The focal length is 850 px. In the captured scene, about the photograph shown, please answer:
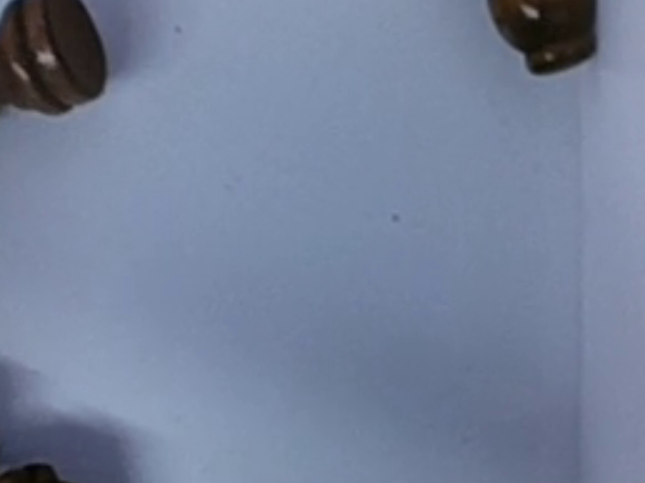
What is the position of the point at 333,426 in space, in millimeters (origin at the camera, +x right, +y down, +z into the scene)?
(1, 24, 108)

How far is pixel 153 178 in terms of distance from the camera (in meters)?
0.11

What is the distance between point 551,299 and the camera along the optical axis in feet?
0.35

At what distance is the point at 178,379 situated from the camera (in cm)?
10.9

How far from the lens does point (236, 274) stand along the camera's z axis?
0.11 meters

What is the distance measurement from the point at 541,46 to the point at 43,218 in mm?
67

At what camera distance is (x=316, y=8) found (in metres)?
0.11

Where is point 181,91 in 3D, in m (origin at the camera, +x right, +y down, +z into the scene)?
(-0.018, -0.019, 0.108)

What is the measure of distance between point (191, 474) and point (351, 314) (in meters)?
0.03

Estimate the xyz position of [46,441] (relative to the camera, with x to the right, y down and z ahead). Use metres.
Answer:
(-0.039, 0.027, 0.111)

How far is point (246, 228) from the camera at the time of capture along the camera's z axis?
4.24 inches

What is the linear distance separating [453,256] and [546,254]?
0.039 ft

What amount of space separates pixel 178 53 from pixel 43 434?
0.05 m

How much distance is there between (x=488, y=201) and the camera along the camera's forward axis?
0.11 m

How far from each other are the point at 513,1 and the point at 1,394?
0.08 meters

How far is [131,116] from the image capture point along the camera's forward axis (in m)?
0.11

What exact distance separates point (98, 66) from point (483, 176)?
0.166ft

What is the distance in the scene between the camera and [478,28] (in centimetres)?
10.5
